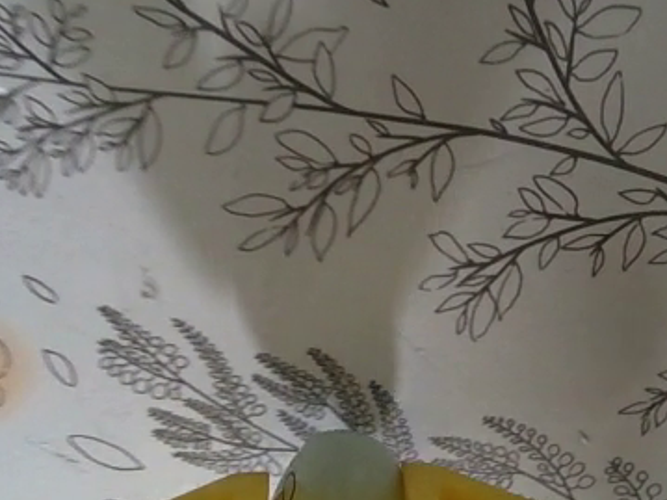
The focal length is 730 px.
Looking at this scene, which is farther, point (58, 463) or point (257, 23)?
point (58, 463)

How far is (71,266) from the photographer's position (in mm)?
97

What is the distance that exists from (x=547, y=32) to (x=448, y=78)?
12mm

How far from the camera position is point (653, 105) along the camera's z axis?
0.08 metres

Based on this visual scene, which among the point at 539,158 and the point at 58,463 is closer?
the point at 539,158

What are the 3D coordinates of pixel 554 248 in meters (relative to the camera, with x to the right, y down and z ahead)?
(0.027, 0.000, 0.090)

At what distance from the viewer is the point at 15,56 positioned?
87mm

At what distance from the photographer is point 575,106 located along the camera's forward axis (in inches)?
3.30

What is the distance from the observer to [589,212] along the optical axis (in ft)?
0.29

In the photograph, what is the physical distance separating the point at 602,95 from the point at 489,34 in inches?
0.59

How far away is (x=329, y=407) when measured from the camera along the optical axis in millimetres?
101

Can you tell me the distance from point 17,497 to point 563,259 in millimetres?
89

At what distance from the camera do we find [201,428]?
104 millimetres

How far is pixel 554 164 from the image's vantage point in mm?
87

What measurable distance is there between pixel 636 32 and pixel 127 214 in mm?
65

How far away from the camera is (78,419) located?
106mm

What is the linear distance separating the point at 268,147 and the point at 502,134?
28 millimetres

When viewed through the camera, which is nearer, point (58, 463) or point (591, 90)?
point (591, 90)

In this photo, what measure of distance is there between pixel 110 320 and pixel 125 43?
3.7cm

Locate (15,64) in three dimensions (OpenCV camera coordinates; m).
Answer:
(-0.039, -0.023, 0.088)

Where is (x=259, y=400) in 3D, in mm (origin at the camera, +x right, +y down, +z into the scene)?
(-10, 21, 102)
